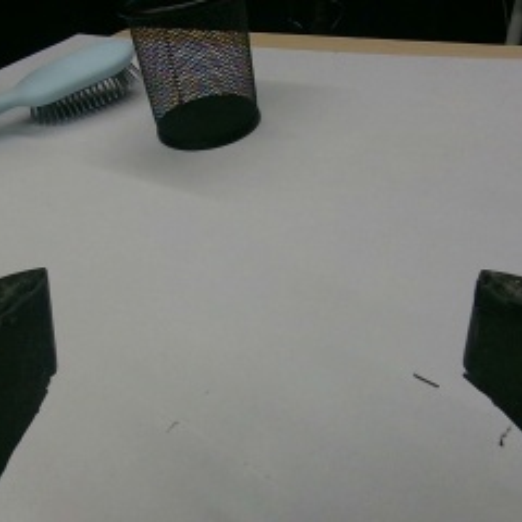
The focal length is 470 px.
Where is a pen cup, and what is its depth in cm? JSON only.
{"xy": [190, 33], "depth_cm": 29.6}
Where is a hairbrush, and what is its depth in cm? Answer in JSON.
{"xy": [88, 79], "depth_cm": 41.8}
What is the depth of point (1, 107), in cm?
43.0
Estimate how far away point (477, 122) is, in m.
0.312
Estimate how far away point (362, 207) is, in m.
0.267
